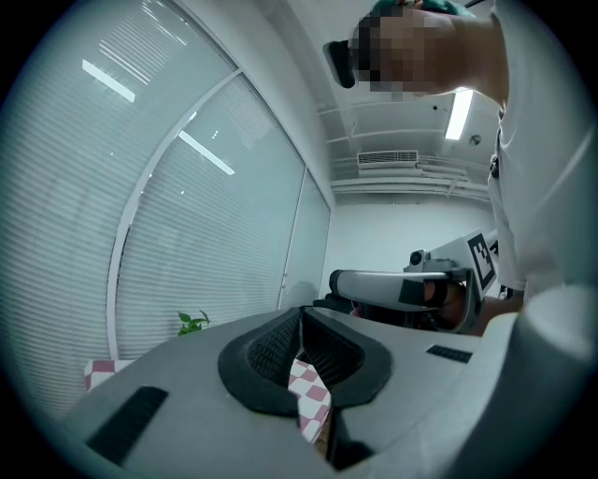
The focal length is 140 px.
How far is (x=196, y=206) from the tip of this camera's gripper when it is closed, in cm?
69.1

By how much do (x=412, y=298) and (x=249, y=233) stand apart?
0.88 m

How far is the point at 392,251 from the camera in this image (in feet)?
6.50

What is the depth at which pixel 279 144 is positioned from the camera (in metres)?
1.06

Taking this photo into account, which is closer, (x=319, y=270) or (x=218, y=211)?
(x=218, y=211)

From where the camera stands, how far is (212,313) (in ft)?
2.08

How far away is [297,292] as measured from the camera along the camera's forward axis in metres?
1.45

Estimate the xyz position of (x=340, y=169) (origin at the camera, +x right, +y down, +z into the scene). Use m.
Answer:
(0.770, -1.303, 2.435)

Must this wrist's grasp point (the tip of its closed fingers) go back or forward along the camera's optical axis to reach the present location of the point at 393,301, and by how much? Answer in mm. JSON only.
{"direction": "back", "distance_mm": 21}

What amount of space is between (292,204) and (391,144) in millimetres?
2173

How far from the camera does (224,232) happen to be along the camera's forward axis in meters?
0.71

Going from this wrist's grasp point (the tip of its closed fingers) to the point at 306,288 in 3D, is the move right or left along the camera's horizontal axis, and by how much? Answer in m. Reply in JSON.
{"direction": "right", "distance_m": 0.069}

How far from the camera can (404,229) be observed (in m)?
2.02

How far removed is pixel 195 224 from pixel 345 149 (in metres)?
2.67

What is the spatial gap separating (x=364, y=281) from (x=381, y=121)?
263.1 cm

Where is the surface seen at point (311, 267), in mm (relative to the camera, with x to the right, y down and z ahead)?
(152, 355, 1752)

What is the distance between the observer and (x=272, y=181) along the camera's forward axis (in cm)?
102.3

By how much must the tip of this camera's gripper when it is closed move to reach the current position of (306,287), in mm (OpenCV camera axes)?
(81, 538, 1544)

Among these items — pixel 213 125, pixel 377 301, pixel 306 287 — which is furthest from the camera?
pixel 306 287

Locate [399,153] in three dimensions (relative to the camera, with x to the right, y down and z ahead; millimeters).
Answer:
(1374, -1174, 1524)

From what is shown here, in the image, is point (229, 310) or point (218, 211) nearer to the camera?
point (218, 211)

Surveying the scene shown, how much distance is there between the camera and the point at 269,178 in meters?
0.99

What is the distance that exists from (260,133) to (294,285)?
136.4cm

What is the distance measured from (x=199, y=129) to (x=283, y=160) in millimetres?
740

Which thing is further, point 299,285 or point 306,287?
point 306,287

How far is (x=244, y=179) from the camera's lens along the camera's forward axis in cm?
79.2

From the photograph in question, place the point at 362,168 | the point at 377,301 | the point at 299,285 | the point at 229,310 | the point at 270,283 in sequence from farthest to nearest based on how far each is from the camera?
1. the point at 362,168
2. the point at 299,285
3. the point at 270,283
4. the point at 229,310
5. the point at 377,301
